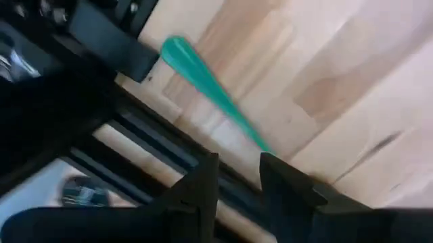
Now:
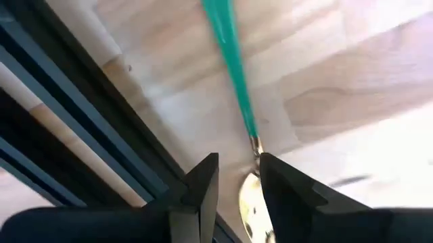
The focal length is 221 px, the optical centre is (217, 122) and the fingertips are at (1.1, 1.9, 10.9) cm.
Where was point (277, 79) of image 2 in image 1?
[284, 87]
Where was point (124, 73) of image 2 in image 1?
[187, 122]
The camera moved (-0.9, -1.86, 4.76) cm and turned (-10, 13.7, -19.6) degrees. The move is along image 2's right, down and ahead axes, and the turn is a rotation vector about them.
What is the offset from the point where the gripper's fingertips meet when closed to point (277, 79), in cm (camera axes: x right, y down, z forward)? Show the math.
In image 1: (284, 87)
Lens distortion: small
Without the rotation = (284, 87) rotated by (10, -13.7, 19.6) degrees = (246, 65)
Parallax in x = 246 - 277 = -31 px
Pixels from centre = 246 - 217 = 29 px
Depth = (focal length * move right - pixels from centre * move ahead) / parallax = (221 * (-0.9) - 29 * 4.76) / (-31) = (-198.9 - 138.04) / (-31) = -336.94 / (-31) = 10.9 cm
Right of the camera = (x - centre x) * depth / focal length = (277 - 217) * 10.9 / 221 = 3.0 cm
Down from the camera = (y - centre y) * depth / focal length = (79 - 122) * 10.9 / 221 = -2.1 cm
Offset = (right, down, depth) - fingertips = (3.0, -2.1, 10.9) - (1.1, 1.9, 10.9) = (1.9, -4.0, 0.0) cm
If I closed now, would that point be between the fingertips? no
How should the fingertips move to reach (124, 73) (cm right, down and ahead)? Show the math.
In image 1: (187, 122)
Lens distortion: small
Without the rotation = (187, 122) rotated by (10, -13.7, 19.6) degrees = (139, 62)
Parallax in x = 139 - 124 = 15 px
Pixels from centre = 139 - 217 = -78 px
Depth = (focal length * move right - pixels from centre * move ahead) / parallax = (221 * (-0.9) - (-78) * 4.76) / 15 = (-198.9 - (-371.28)) / 15 = 172.38 / 15 = 11.5 cm
Right of the camera = (x - centre x) * depth / focal length = (124 - 217) * 11.5 / 221 = -4.8 cm
Down from the camera = (y - centre y) * depth / focal length = (73 - 122) * 11.5 / 221 = -2.5 cm
Offset = (right, down, depth) - fingertips = (-4.8, -2.5, 11.5) - (1.1, 1.9, 10.9) = (-5.9, -4.4, 0.6) cm
If I closed now, would that point be between the fingertips? no
